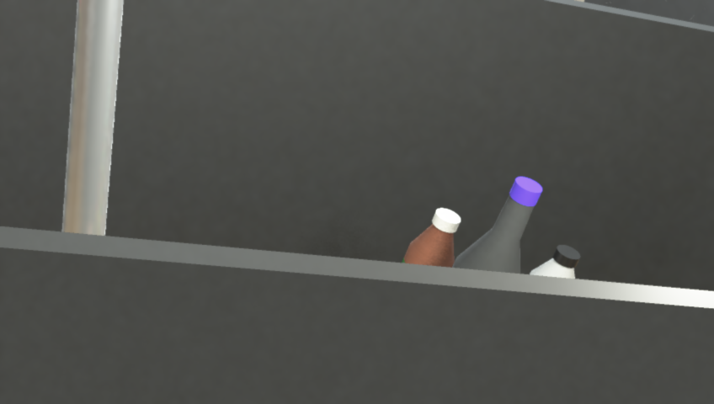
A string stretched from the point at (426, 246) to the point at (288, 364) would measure ninety-two centimetres.
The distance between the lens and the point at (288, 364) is ninety-eight centimetres.
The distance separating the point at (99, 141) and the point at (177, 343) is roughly sixty-five centimetres.
